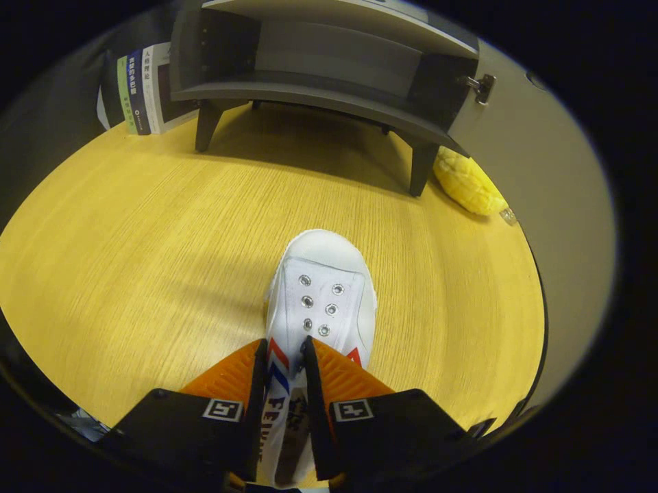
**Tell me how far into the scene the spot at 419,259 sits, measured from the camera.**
Roughly 244 mm from the viewpoint.

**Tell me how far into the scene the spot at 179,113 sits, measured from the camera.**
Roughly 284 mm from the viewpoint.

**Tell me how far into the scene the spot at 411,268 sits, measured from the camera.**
Roughly 234 mm from the viewpoint.

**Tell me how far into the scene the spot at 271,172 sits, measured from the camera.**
Roughly 273 mm from the viewpoint.

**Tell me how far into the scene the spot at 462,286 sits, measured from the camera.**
Roughly 238 mm from the viewpoint.

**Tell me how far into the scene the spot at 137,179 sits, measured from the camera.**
Roughly 214 mm from the viewpoint.

